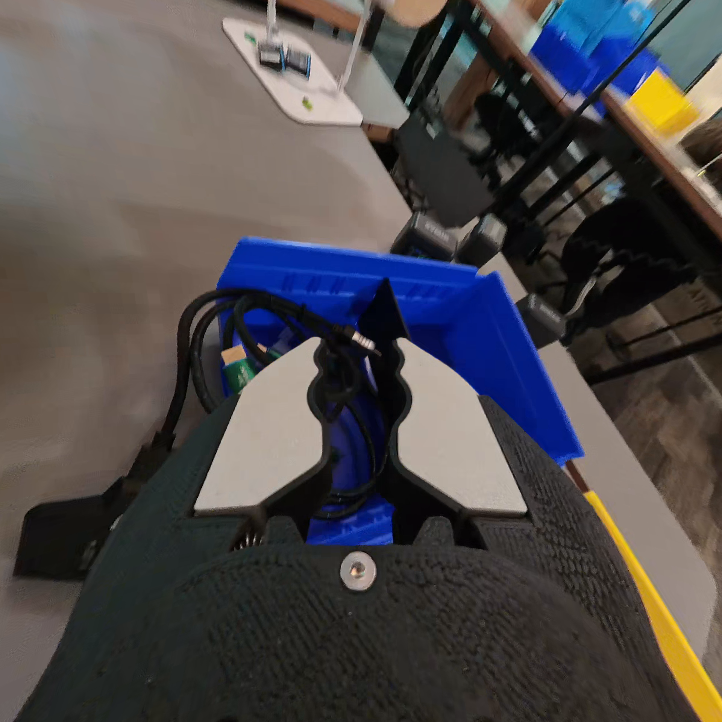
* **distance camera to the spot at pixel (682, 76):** 2392 mm
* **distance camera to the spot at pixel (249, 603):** 46 mm
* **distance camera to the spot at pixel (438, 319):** 403 mm
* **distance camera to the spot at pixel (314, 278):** 268 mm
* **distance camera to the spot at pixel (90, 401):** 223 mm
